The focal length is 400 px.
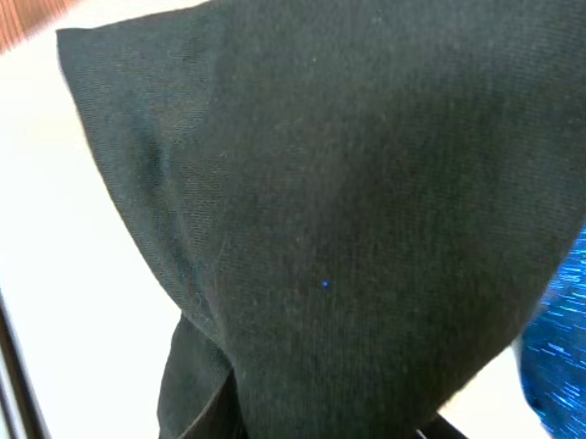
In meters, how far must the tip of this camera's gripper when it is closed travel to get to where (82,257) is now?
0.249

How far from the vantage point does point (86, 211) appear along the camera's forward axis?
0.290 meters

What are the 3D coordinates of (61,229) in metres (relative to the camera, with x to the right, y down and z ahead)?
(-0.170, 0.008, 0.294)

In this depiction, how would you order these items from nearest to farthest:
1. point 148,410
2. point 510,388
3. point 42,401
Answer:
point 510,388, point 148,410, point 42,401

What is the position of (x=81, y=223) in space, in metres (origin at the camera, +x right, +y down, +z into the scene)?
(-0.154, 0.003, 0.291)

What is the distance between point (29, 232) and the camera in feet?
0.986

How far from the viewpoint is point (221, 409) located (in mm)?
62

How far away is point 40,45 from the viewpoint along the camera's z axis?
30.7cm

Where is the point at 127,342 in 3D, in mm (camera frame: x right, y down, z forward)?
(-115, 85, 278)

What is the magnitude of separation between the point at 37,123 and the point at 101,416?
0.726 feet

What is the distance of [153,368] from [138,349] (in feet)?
0.056

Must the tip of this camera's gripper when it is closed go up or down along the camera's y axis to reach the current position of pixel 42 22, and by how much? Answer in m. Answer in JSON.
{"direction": "up", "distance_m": 0.187}

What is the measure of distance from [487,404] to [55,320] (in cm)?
29.5

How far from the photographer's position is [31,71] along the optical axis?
1.011 feet

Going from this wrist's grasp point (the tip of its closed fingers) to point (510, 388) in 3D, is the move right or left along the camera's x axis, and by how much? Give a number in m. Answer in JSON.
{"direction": "right", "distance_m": 0.119}

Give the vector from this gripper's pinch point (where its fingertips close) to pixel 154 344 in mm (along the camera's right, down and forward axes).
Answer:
(-97, 51, 178)

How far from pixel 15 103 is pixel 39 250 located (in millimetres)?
117

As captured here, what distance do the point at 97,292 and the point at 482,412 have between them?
262 mm

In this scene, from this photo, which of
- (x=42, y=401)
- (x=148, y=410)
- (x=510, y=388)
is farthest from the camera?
(x=42, y=401)

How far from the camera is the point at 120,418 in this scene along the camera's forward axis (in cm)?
27.6

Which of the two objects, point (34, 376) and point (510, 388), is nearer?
point (510, 388)

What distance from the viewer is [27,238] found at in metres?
0.301

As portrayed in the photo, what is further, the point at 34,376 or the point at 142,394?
the point at 34,376

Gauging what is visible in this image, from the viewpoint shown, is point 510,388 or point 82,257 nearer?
point 510,388

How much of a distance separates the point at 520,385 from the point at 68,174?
327mm

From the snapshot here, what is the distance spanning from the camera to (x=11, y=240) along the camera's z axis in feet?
0.997

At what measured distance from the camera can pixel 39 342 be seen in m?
0.295
